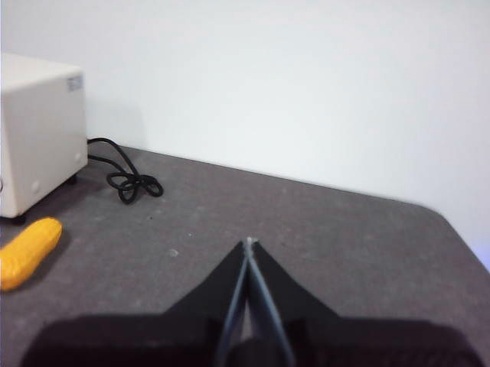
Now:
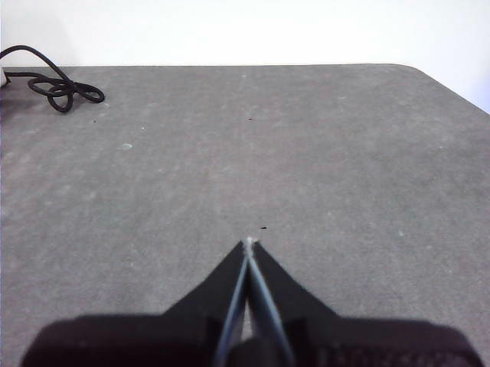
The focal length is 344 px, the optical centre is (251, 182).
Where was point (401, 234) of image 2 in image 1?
out of view
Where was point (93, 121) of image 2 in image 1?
[150, 218]
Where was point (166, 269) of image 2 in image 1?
out of view
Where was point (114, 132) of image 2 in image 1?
[165, 234]
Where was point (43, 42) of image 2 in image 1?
[122, 126]
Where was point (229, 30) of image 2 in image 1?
[279, 148]
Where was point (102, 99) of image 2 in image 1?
[161, 194]
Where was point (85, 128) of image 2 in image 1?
[142, 223]
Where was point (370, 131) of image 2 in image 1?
[388, 285]
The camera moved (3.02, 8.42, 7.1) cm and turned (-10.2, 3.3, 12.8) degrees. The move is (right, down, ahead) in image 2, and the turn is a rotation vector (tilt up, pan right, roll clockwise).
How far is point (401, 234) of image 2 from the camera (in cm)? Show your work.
Same point in image 1: out of view, so can't triangulate
Depth by eye ~ 30.9 cm
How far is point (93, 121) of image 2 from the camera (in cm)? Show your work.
Same point in image 1: (150, 218)
Lens distortion: small
Corrected for the turn = (150, 218) rotated by (10.2, -3.3, -12.8) degrees = (133, 181)
Shift in y = 181 - 121 = 60 px
Pixels from centre = 181 - 182 = -1 px
Depth = (focal length * move down - pixels from centre * move ahead) / shift = (344 * 8.42 - (-1) * 7.1) / 60 = (2896.48 - (-7.1)) / 60 = 2903.58 / 60 = 48.4 cm
